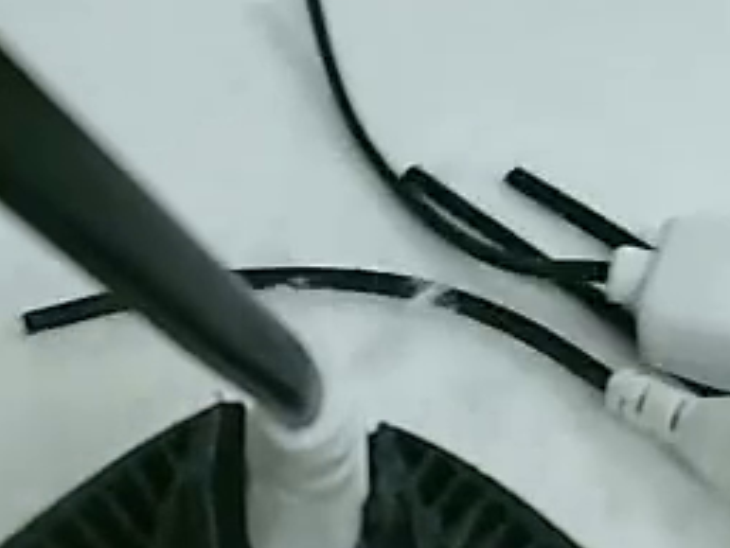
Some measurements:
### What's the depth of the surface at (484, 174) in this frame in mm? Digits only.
294

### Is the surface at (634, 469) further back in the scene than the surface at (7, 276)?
Nope.

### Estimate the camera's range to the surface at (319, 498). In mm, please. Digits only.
121

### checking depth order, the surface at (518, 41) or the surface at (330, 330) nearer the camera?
surface at (330, 330)

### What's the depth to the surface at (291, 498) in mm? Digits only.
121

